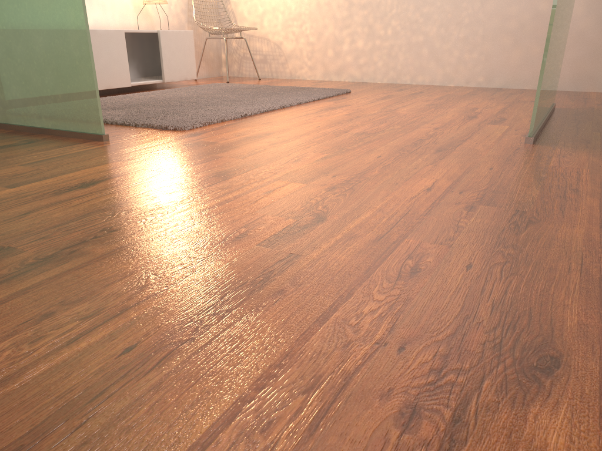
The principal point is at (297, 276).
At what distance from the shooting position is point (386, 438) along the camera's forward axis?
59cm

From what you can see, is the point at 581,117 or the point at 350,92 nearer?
the point at 581,117

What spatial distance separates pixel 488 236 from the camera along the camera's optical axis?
1.17 metres

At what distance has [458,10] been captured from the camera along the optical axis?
4338 millimetres

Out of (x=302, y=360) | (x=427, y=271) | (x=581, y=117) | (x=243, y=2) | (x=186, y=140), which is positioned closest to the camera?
(x=302, y=360)

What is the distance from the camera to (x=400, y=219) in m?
1.28

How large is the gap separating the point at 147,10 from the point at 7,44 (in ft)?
8.53

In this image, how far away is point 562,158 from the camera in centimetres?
190

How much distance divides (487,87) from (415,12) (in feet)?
2.97

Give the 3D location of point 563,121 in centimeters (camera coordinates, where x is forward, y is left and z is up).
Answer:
(273, -140, 81)

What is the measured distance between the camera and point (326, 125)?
2.59 meters

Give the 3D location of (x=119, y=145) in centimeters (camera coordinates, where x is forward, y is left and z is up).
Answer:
(212, 73, 53)

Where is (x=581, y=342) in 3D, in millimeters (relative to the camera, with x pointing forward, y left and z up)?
(769, -422, -98)

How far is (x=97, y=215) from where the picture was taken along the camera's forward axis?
1.30m

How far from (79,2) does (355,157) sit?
122 centimetres

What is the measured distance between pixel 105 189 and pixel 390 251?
895 millimetres

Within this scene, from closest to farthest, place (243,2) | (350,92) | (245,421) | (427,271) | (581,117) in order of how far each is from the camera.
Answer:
(245,421)
(427,271)
(581,117)
(350,92)
(243,2)

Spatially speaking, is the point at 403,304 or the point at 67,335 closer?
the point at 67,335

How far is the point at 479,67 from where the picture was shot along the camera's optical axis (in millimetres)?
4426

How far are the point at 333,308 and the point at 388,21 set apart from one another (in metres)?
4.49

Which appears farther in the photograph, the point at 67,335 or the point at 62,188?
the point at 62,188

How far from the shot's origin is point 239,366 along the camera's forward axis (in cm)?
71

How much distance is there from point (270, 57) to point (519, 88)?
7.93ft
